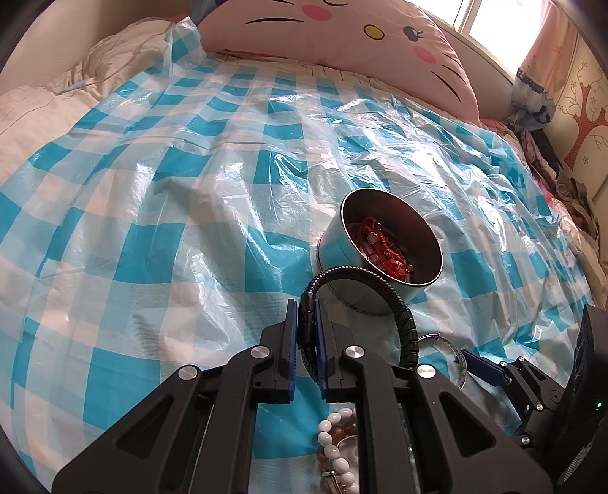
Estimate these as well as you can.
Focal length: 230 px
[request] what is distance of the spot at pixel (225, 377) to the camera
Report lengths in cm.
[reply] 6.5 cm
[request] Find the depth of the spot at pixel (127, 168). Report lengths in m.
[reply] 0.184 m
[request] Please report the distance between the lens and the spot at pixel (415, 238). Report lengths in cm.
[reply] 20.5 cm
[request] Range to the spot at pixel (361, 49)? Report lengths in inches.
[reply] 21.4 in
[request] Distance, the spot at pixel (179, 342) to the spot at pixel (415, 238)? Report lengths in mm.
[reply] 211 mm
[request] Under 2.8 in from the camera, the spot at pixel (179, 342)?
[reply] no
